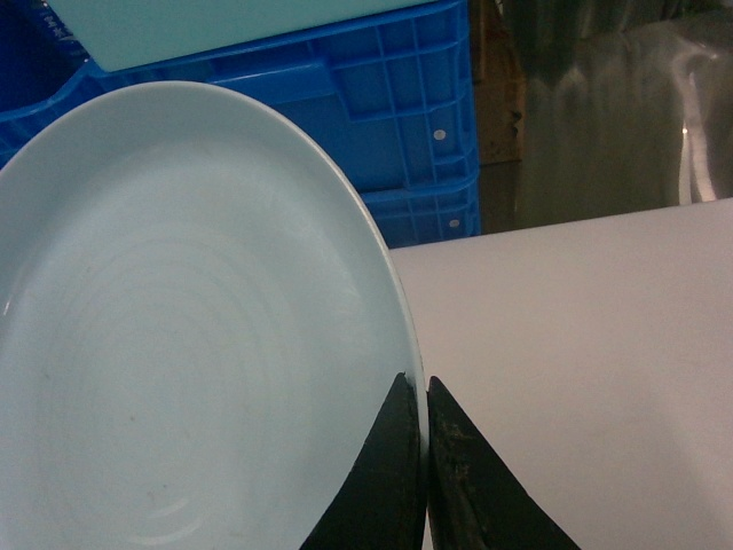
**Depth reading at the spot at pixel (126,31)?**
341 mm

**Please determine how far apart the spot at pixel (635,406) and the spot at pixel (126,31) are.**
464 mm

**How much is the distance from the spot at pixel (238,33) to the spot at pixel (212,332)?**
293 mm

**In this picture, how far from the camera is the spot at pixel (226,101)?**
116 mm

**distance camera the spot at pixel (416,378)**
91 mm

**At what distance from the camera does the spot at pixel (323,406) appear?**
114 mm

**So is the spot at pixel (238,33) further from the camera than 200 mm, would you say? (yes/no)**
Yes

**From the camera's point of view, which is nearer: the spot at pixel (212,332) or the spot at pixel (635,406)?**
The spot at pixel (212,332)

